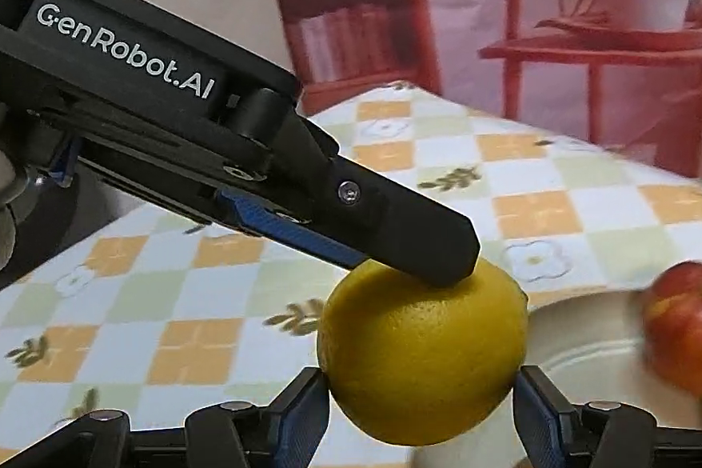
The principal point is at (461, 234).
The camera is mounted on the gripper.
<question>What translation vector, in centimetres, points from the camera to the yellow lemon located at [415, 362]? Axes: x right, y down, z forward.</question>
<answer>(-0.1, 2.7, 12.6)</answer>
